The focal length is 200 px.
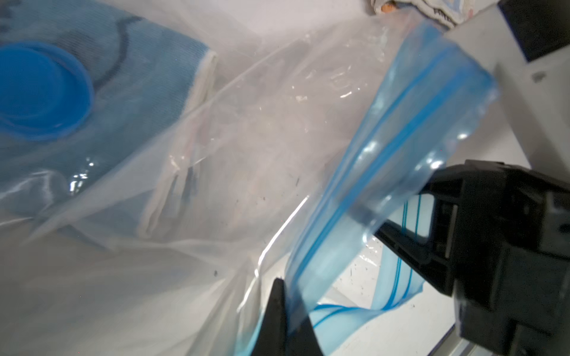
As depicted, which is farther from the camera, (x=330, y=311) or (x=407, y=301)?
(x=407, y=301)

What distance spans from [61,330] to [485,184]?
25.3 centimetres

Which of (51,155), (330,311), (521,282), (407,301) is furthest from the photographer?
(407,301)

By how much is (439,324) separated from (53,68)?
1.246 ft

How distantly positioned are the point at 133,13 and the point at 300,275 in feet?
0.709

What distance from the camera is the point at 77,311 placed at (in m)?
0.130

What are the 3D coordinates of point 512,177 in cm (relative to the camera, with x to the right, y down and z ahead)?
(10.6, 0.2, 9.3)

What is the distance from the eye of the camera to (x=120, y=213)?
0.137m

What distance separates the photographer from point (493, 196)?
0.300 ft

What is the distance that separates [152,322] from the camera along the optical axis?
0.462 feet

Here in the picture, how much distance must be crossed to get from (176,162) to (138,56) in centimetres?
7.9

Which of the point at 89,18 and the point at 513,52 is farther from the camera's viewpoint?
the point at 89,18

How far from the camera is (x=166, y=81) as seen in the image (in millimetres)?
151

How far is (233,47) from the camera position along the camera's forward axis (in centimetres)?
17.3

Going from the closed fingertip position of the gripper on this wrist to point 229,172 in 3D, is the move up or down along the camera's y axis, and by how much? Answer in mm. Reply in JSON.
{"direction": "up", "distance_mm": 51}

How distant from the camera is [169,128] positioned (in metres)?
0.149

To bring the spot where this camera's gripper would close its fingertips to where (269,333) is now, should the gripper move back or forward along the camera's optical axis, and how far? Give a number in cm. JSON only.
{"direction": "back", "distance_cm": 3.1}

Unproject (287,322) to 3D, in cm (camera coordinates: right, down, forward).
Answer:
(0.1, 4.8, 6.9)

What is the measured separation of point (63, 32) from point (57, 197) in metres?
0.108

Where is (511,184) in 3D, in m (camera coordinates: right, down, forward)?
(0.105, 0.005, 0.092)

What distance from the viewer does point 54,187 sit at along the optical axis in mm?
127

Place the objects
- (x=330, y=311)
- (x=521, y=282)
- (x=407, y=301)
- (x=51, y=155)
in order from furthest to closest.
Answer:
(x=407, y=301) > (x=330, y=311) > (x=51, y=155) > (x=521, y=282)

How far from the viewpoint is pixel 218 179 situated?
0.514 feet

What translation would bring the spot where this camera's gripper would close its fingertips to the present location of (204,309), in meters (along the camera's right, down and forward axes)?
(-0.060, 0.045, 0.055)

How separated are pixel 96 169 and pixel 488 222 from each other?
0.743 ft

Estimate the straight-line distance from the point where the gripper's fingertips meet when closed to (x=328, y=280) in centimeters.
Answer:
8.4

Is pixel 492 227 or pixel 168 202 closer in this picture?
pixel 492 227
